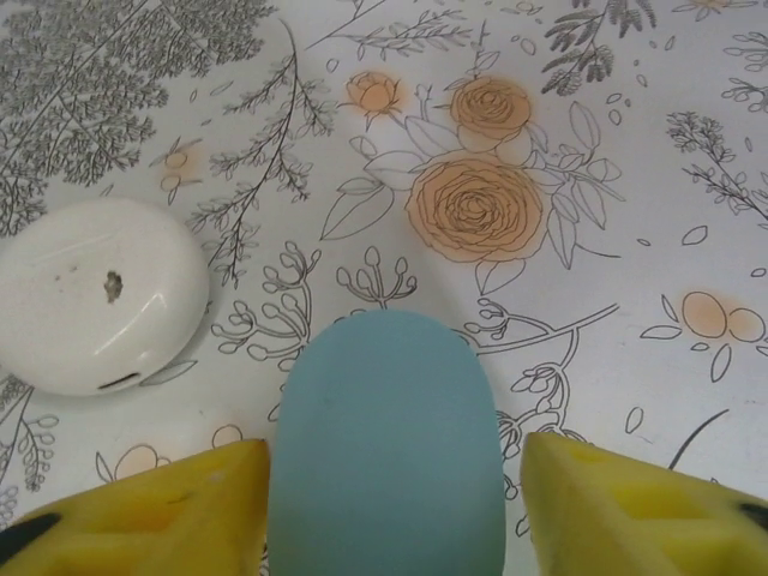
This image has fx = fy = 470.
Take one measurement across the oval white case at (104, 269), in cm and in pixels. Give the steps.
Actual size ≈ 4.6 cm
Endpoints: (104, 198), (104, 391)
Size in pixels = 391 - 198 = 193 px
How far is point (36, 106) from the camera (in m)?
0.157
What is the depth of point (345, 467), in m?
0.076
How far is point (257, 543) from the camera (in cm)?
8.2
